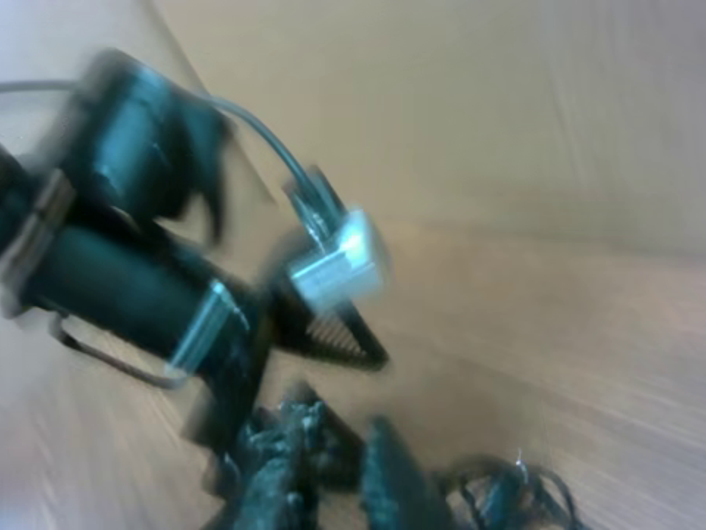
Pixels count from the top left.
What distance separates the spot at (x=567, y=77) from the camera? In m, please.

0.365 m.

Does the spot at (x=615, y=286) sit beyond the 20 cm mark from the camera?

Yes.

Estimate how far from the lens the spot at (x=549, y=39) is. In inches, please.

14.1 in.

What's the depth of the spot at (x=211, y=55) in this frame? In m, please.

0.798 m.

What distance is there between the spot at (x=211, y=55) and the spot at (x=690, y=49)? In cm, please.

70.9 cm.

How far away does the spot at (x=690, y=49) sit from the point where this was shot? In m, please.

0.295 m.

